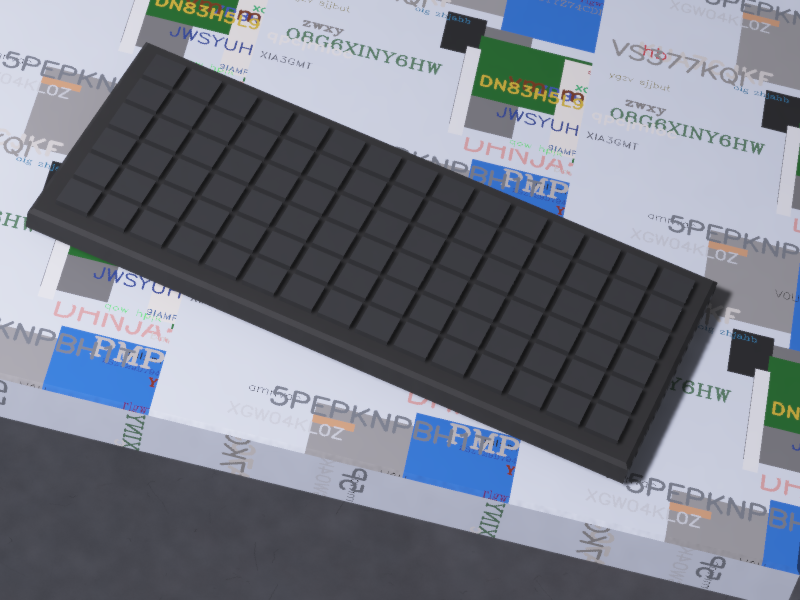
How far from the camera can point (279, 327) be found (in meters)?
1.575

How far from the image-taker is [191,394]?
155.0 centimetres

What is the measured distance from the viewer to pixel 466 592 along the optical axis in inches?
103.77

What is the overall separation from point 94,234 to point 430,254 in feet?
0.515

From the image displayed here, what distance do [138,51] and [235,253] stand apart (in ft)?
0.492

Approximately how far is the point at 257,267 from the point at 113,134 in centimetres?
10.2

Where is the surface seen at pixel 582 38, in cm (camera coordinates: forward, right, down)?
(174.6, 9.3, -13.3)

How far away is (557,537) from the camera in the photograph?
155.5cm

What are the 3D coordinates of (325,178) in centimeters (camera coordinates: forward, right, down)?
(162.8, -3.5, -5.7)

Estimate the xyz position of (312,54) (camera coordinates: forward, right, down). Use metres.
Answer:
(1.705, -0.043, -0.122)

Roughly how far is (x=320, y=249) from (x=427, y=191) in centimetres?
6.6

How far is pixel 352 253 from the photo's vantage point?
1600 millimetres

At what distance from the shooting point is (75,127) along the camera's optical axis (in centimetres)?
164.5

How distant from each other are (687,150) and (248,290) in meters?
0.258

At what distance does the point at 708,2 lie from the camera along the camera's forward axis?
5.842ft

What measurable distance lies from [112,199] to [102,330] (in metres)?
0.068

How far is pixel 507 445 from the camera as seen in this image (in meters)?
1.563

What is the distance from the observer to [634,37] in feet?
5.753
